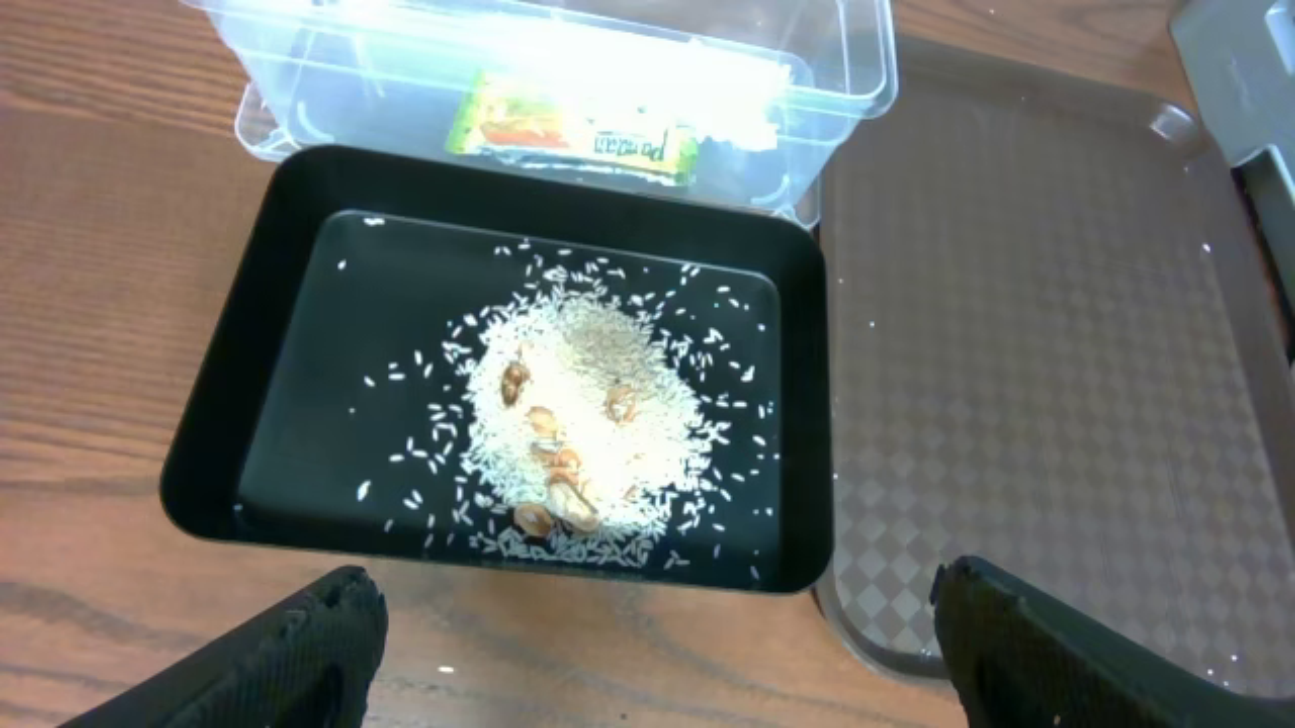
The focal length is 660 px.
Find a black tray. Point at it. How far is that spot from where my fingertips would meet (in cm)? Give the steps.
Where the fingertips would meet: pixel (645, 597), depth ≈ 9.5 cm
Black tray: pixel (290, 433), depth ≈ 29.7 cm
Ahead = object depth - fingertip depth = 29.7 - 9.5 = 20.2 cm
Right of the fingertips ≈ -16.4 cm
Down from the fingertips ≈ -0.3 cm
Total distance = √(ahead² + right² + down²) = √(20.2² + (-16.4)² + (-0.3)²) = 26.0 cm
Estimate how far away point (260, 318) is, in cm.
29.6
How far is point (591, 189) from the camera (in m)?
0.334
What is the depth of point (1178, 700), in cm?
5.7
